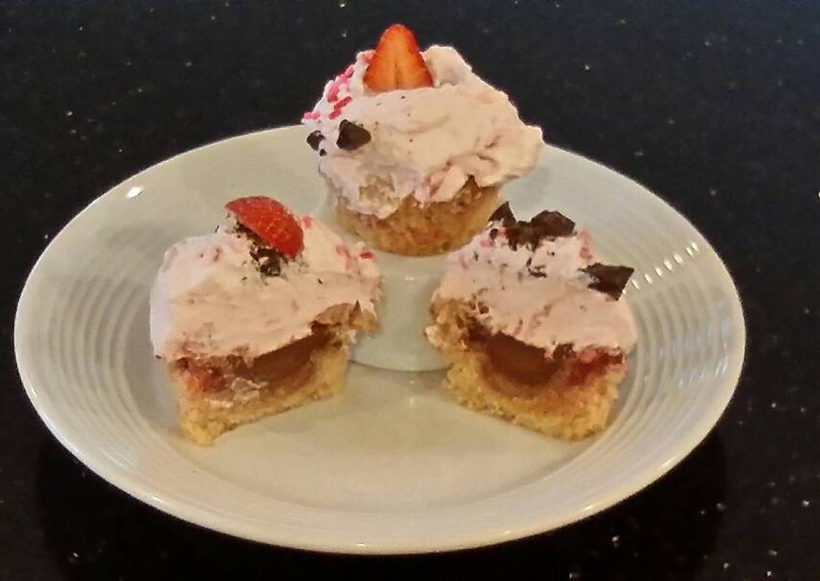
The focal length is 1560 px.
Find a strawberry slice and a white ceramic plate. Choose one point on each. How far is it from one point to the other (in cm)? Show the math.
Strawberry slice: pixel (269, 223), depth ≈ 47.9 cm
White ceramic plate: pixel (384, 417), depth ≈ 50.1 cm
Offset in the image plane ≈ 7.1 cm
Depth offset = 50.1 - 47.9 = 2.2 cm
Total distance = √(offset in the image plane² + depth offset²) = √(7.1² + 2.2²) = 7.4 cm
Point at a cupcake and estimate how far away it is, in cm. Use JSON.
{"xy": [258, 314], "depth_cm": 47.9}
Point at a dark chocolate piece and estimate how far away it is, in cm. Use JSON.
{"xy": [538, 229], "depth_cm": 47.6}
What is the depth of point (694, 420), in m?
0.460
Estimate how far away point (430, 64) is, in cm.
52.6
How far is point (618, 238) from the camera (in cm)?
55.7
